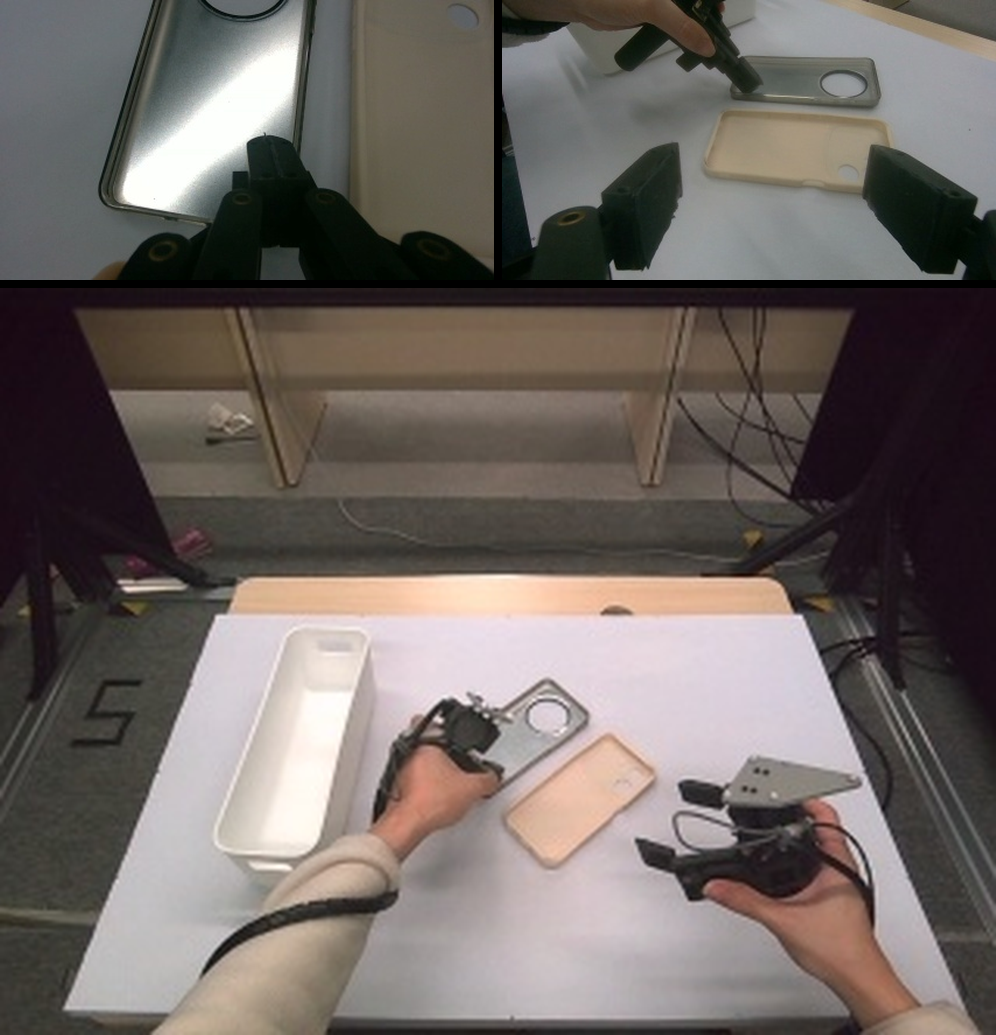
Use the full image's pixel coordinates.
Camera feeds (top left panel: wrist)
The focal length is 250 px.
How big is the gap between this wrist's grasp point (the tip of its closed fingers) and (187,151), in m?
0.04

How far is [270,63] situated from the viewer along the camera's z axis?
130mm

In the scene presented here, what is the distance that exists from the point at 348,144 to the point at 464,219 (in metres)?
0.06

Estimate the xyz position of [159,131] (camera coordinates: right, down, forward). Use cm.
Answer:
(-4.0, -0.4, 11.8)

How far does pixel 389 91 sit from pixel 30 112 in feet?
0.57

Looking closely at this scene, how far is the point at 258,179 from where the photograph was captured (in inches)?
2.86

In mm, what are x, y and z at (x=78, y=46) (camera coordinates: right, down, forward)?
(-86, -48, 128)

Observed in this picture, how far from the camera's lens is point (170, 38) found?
0.430ft

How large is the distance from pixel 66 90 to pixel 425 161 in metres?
0.17

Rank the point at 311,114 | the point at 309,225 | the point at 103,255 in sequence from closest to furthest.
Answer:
the point at 309,225 → the point at 103,255 → the point at 311,114

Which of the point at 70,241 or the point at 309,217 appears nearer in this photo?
the point at 309,217

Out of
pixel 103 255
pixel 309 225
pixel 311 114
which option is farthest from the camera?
pixel 311 114

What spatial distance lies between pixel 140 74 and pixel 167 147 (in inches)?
1.55

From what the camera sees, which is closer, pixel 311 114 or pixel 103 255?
pixel 103 255

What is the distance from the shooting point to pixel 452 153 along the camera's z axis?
120 mm

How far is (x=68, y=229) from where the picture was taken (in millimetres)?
105

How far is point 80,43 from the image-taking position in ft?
0.42

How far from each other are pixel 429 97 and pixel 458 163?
0.114 feet

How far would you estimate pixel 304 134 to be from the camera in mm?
120

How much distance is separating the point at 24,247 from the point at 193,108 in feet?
0.30

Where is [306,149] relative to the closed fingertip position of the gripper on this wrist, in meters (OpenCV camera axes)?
(0.018, -0.003, 0.005)

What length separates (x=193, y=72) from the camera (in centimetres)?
12.7

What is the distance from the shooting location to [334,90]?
12.7 centimetres

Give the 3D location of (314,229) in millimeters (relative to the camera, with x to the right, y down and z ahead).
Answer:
(17, 22, 62)

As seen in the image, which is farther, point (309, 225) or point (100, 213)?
point (100, 213)

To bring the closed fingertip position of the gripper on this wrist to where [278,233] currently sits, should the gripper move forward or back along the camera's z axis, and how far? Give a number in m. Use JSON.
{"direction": "back", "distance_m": 0.043}

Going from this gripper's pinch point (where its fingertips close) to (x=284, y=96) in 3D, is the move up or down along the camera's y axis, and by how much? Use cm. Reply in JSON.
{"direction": "up", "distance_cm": 2.9}
